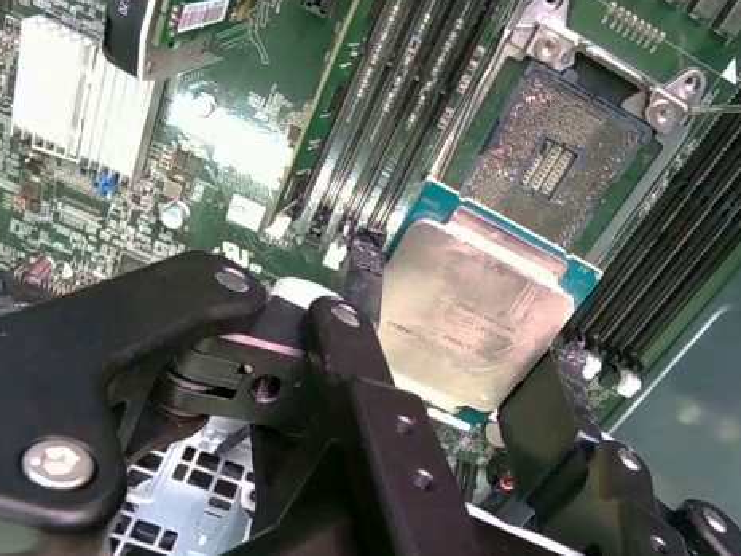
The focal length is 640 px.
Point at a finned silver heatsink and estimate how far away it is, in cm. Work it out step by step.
Location: (86, 112)
Opposite edges: (17, 77), (153, 116)
Apparent span = sqrt((153 - 17)^2 + (116 - 77)^2) = 141 px
Real span ≈ 4.7 cm
Depth = focal length * real span / apparent span = 640 * 4.7 / 141 = 21.3 cm
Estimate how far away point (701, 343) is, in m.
0.260
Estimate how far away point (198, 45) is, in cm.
18.6
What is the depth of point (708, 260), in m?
0.246
